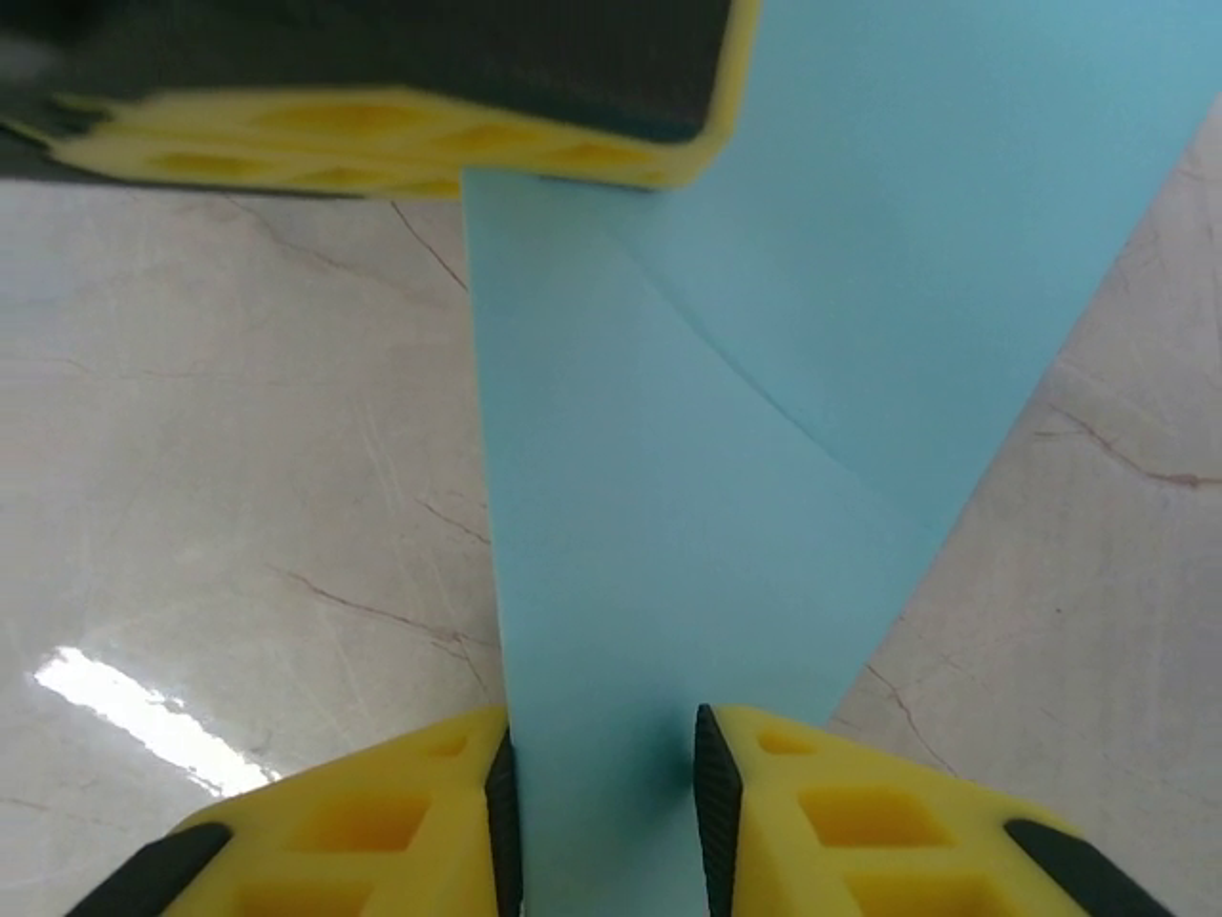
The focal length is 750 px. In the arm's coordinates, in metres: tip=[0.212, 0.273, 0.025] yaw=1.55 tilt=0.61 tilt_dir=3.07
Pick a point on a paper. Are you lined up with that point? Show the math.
Paper: pixel (757, 377)
Going straight down, the gripper lands at: (609, 720)
Offset right in the picture ≈ 0.022 m
Offset up in the picture ≈ 0.049 m
Picture right, in the arm's axes = (cos(yaw), sin(yaw)) = (cos(1.55), sin(1.55)) = (0.021, 1.000)
Picture up, in the arm's axes = (-sin(yaw), cos(yaw)) = (-1.000, 0.021)
Move = offset right × picture right + offset up × picture up = 0.022 × (0.021, 1.000) + 0.049 × (-1.000, 0.021) = (-0.049, 0.023) m
Target = tip + move = (0.212, 0.273) + (-0.049, 0.023) = (0.163, 0.296) m
Distance to move = √((-0.049)² + 0.023²) = 0.054 m
Lined up (within 0.02 m)? 0.054 ≥ 0.02, so no
